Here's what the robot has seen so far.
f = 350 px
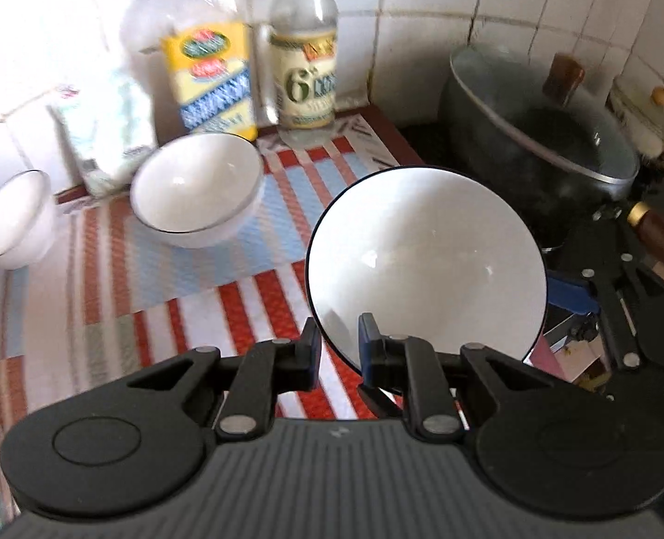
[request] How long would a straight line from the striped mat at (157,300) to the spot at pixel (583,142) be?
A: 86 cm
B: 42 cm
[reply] B
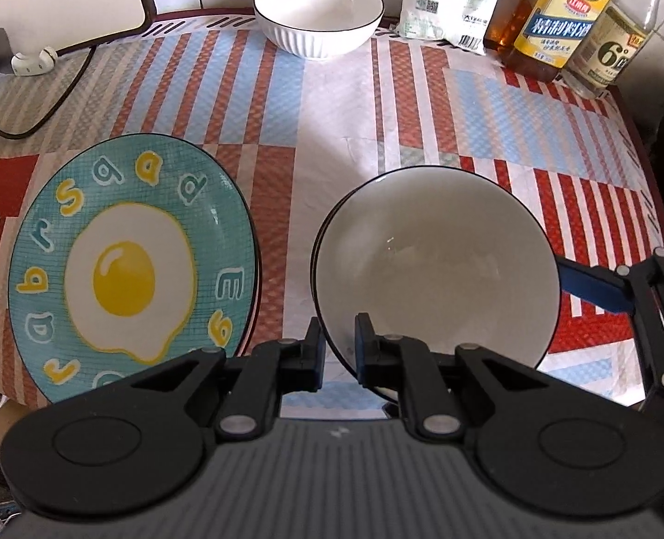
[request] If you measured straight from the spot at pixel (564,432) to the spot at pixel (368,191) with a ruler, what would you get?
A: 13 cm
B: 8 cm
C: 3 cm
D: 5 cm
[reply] A
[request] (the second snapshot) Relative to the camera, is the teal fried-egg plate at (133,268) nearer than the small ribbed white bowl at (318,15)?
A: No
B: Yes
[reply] B
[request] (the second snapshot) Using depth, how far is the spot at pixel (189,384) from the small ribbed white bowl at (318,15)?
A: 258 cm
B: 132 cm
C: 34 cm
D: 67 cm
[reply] C
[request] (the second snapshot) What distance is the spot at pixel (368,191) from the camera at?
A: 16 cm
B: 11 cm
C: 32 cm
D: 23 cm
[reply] A
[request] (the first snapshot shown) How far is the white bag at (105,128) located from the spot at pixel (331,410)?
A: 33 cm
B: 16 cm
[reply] A
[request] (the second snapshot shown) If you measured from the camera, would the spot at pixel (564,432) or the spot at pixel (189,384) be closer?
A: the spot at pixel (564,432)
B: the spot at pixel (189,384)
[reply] A
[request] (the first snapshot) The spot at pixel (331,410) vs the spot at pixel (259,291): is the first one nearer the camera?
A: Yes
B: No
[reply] A
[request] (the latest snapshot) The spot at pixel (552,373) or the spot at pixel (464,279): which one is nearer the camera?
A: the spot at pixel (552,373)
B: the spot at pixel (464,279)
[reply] B
